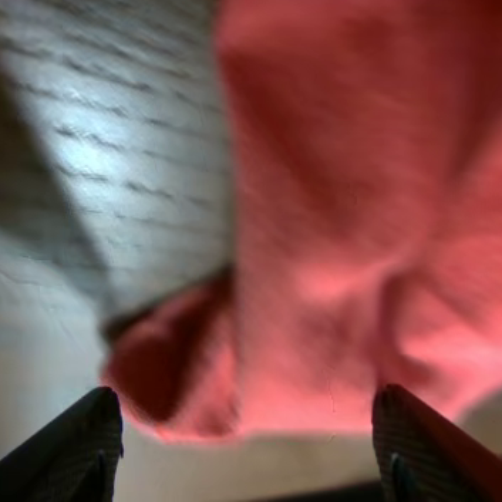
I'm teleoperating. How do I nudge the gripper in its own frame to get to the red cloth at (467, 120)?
right 37 millimeters, up 58 millimeters, forward 7 millimeters

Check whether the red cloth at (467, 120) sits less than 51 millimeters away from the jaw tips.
no

